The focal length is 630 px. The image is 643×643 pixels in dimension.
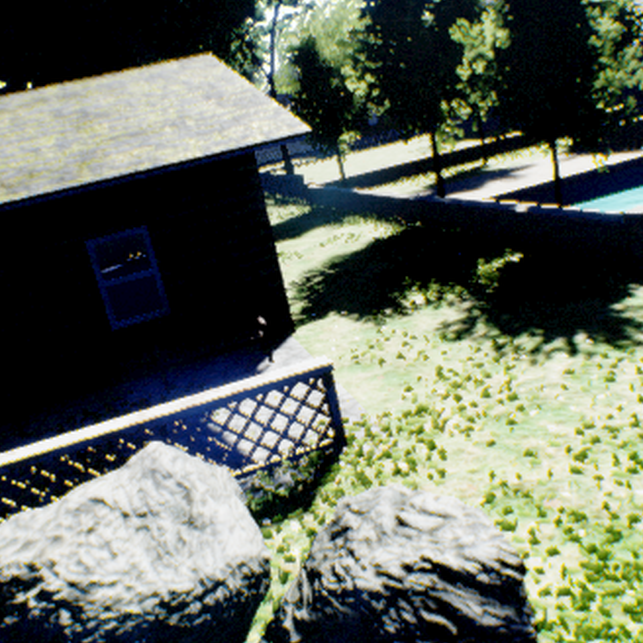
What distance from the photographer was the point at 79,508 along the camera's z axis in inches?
169

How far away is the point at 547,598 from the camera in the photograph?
4722 millimetres

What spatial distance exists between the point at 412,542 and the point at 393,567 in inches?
12.3

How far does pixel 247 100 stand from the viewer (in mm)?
10987

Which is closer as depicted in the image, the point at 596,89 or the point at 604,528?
the point at 604,528

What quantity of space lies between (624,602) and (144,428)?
172 inches

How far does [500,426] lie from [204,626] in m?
4.22

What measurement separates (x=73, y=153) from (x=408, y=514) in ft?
25.3

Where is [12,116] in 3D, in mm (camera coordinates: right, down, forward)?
(-6339, -4208, 12214)

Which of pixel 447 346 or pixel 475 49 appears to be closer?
pixel 447 346

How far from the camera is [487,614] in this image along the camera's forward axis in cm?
415

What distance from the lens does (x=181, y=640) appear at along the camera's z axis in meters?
3.81

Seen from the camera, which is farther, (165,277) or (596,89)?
(596,89)

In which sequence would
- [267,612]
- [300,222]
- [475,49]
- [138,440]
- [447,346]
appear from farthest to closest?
1. [300,222]
2. [475,49]
3. [447,346]
4. [138,440]
5. [267,612]

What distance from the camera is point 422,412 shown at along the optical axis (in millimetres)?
7718

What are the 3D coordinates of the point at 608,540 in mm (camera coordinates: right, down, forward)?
(2173, 1653, 5062)

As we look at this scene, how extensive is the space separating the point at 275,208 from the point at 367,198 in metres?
9.10

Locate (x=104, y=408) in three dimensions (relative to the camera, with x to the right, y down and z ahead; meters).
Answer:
(-3.49, 1.37, 9.89)

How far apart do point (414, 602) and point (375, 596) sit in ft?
0.83

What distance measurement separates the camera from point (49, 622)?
3.76 metres

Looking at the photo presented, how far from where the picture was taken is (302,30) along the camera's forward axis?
87.4ft

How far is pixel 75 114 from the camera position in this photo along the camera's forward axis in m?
11.7

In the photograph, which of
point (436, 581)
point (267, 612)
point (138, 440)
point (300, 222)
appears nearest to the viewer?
point (436, 581)
